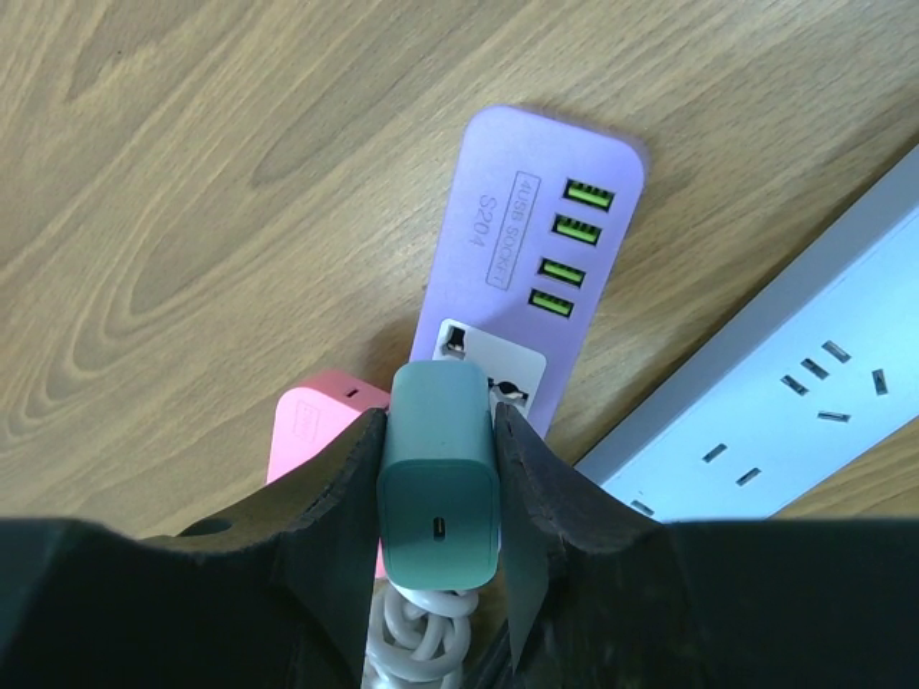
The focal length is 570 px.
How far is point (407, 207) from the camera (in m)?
0.194
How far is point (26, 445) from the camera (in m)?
0.320
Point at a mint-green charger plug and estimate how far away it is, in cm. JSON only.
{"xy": [438, 491], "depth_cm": 12.5}
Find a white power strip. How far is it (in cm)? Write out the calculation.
Position in the image: (806, 381)
Opposite edges: (747, 307), (875, 444)
Apparent size = √((875 - 747)² + (444 - 307)²) = 187 px
True size ≈ 4.7 cm
Depth = focal length × true size / apparent size = 570 × 4.7 / 187 = 14.3 cm
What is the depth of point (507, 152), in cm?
14.6
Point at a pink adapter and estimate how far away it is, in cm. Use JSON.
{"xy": [323, 405], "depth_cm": 17.7}
